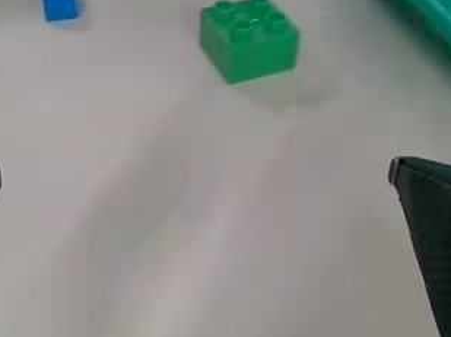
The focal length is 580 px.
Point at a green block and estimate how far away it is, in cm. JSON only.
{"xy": [251, 38], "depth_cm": 23.5}
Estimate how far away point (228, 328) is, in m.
0.163
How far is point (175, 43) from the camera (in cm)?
26.6
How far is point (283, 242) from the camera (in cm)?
18.4
